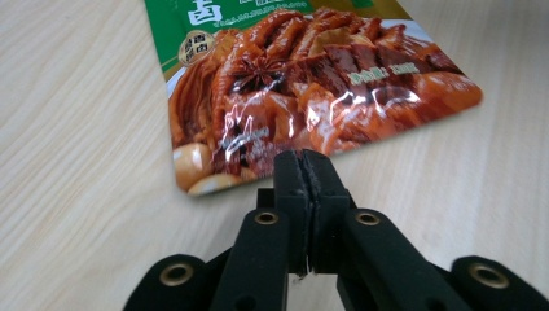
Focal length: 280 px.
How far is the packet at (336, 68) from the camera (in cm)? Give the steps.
Physical size ≈ 15.8 cm
Edges: (170, 97), (440, 50)
Size in pixels = sqrt((440 - 170)^2 + (97 - 50)^2) = 274 px
Depth = focal length * physical size / size in pixels = 280 * 15.8 / 274 = 16.1 cm
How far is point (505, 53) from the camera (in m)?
0.168
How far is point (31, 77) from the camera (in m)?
0.176
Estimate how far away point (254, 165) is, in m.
0.133
